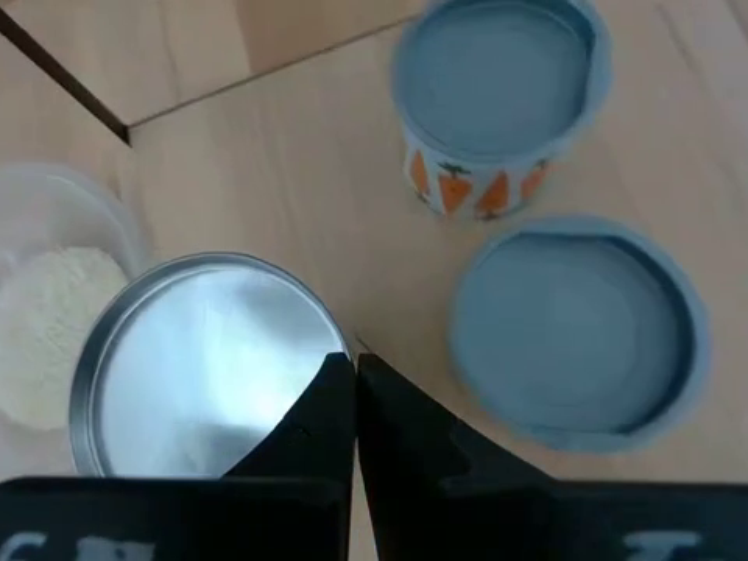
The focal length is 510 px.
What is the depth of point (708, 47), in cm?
23.8
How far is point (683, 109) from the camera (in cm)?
23.5
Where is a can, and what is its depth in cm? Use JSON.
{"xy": [502, 63], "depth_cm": 15.4}
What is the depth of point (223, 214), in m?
0.226
